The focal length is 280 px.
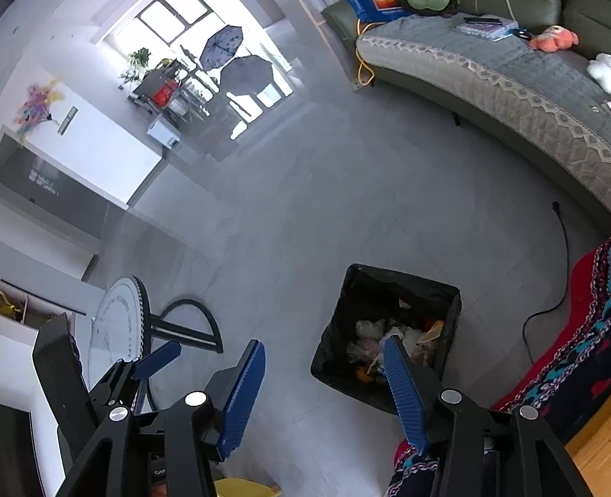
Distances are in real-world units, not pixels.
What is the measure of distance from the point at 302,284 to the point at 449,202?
2.192ft

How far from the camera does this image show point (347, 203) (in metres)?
1.180

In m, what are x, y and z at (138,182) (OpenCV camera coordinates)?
(-1.920, -0.795, 2.688)

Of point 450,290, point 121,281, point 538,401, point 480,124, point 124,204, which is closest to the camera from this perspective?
point 538,401

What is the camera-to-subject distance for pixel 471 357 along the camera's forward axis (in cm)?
68.2

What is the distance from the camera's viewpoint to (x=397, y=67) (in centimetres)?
97.5

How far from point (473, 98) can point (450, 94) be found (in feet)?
0.440

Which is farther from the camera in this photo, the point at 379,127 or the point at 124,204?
the point at 124,204

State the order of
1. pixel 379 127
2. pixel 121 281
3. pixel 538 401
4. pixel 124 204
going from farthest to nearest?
pixel 124 204, pixel 379 127, pixel 121 281, pixel 538 401

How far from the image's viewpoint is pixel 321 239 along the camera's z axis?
116.6cm

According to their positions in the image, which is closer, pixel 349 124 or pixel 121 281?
pixel 121 281

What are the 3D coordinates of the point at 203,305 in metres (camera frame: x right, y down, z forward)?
(-0.545, 0.290, 1.371)

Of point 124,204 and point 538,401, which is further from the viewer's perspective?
point 124,204

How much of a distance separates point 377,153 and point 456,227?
1.780ft

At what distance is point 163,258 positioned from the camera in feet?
6.028

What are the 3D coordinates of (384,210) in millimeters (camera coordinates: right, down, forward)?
(315, -158, 1070)

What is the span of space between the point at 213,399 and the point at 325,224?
3.700 feet

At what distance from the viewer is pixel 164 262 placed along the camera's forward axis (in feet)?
5.887

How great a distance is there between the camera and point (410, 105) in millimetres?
1250

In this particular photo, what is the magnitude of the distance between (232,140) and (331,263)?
1558 millimetres

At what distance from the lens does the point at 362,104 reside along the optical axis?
56.96 inches

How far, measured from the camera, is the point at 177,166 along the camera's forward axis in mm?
2519

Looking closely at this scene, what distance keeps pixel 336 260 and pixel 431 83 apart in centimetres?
83.1
